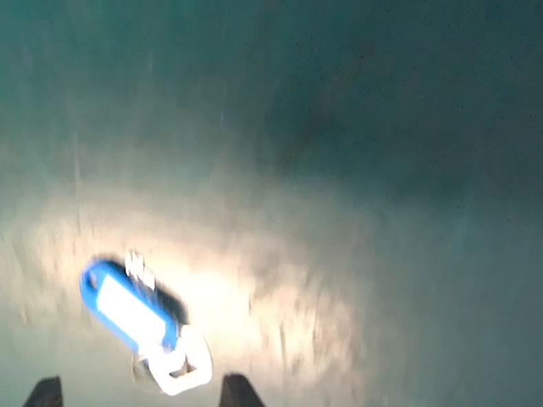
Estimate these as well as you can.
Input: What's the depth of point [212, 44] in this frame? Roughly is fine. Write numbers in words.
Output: one hundred sixty-five millimetres
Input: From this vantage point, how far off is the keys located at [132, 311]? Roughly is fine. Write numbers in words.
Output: one hundred eighty-seven millimetres
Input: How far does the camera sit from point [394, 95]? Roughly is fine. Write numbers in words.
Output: one hundred sixty-seven millimetres
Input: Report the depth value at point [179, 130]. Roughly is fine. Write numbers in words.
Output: one hundred seventy-three millimetres
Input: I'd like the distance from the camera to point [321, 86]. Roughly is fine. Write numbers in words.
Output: one hundred sixty-seven millimetres
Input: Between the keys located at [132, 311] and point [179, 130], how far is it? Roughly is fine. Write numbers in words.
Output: seventy-two millimetres
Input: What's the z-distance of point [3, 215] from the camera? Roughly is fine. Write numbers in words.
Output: one hundred eighty-seven millimetres
